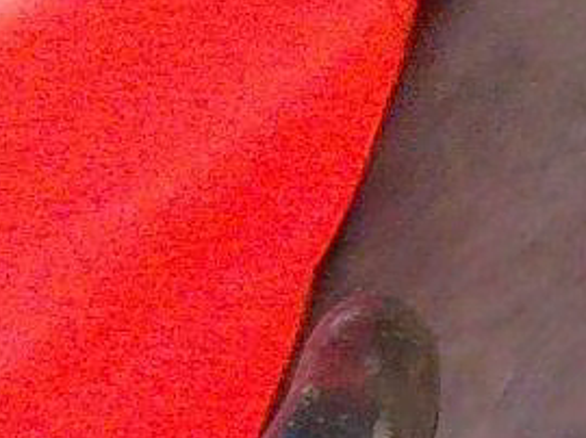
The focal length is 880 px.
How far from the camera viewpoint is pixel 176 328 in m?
0.15

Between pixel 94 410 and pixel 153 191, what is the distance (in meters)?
0.04

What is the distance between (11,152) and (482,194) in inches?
3.22

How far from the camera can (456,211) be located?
16.4 centimetres

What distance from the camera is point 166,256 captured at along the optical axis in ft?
0.51

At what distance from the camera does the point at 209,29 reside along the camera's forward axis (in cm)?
17.1

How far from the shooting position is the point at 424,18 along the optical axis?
7.22 inches

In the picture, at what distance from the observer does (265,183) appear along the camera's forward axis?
16.6cm

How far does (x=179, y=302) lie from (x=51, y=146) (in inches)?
1.31

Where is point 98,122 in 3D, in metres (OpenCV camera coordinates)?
(-0.032, -0.016, 0.161)

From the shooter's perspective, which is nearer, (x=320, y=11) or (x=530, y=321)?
(x=530, y=321)

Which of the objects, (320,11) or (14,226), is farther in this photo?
(320,11)

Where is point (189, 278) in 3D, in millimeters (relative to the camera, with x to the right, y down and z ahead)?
(-17, 10, 156)

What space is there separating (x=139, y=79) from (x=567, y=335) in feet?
0.29

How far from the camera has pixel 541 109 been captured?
172mm

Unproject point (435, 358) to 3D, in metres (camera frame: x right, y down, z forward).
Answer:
(0.016, 0.016, 0.098)

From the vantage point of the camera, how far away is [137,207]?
15.6 centimetres

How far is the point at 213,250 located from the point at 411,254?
3.5 centimetres

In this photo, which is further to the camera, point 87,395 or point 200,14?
point 200,14

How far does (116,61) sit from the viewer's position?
0.17 meters

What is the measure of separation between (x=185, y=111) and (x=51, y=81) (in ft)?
0.07
